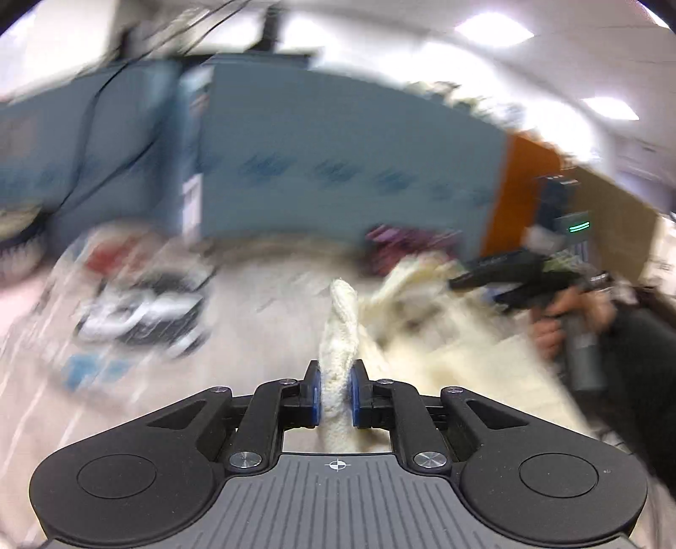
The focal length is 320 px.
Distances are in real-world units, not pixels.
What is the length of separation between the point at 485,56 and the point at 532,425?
467.4cm

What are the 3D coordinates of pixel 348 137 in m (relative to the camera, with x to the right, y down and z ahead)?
(0.010, -0.192, 0.366)

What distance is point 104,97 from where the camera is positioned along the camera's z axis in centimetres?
25.8

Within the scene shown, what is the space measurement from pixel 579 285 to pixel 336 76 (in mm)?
355

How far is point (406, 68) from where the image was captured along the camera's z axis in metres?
3.152

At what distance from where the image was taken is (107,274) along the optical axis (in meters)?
0.288

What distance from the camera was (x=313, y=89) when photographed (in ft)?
1.059

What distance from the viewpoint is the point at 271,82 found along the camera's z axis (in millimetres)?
304

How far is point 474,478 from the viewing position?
0.172ft

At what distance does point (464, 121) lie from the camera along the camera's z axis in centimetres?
39.8

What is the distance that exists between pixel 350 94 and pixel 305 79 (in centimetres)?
6.0

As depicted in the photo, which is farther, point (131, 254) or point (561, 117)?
point (561, 117)

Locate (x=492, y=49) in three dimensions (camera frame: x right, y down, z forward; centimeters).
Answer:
(191.1, -304.3, 278.2)

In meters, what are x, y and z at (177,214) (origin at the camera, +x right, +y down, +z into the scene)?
(-0.221, -0.102, 0.379)

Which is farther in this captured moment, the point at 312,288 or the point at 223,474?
the point at 312,288

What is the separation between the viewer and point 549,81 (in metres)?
2.960

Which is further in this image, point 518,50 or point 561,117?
point 561,117

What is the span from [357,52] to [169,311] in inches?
158.62

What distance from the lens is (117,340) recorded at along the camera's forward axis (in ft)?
0.739

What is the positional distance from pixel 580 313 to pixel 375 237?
28.3 centimetres

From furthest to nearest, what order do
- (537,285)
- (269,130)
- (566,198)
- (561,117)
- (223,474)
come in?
1. (561,117)
2. (566,198)
3. (269,130)
4. (537,285)
5. (223,474)

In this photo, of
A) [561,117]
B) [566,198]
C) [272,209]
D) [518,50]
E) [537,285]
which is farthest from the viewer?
[561,117]

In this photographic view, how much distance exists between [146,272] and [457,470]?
14.33 inches
